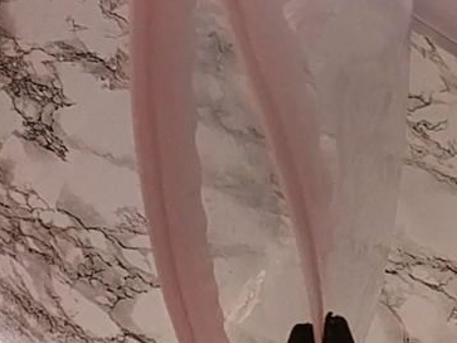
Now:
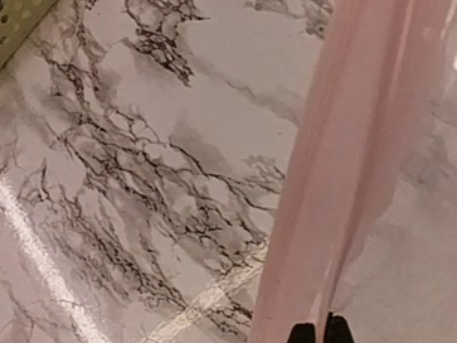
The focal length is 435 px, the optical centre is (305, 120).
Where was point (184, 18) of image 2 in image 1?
[57, 106]
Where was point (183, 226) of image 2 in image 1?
[75, 273]
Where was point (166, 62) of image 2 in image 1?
[47, 144]
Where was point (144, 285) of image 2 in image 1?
[54, 326]
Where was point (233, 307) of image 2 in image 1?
[124, 333]
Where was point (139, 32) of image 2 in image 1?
[25, 123]
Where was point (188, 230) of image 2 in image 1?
[79, 275]
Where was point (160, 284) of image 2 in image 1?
[65, 323]
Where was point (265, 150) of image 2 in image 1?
[128, 201]
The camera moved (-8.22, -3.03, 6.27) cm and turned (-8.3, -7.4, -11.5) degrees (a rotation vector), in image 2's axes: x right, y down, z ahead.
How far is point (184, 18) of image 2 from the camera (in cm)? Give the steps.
Same point in image 1: (57, 106)
Lens distortion: too large to triangulate
Depth ~ 33.4 cm
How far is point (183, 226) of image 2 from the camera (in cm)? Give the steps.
Same point in image 1: (75, 273)
Lens distortion: too large to triangulate
Depth ~ 29.0 cm
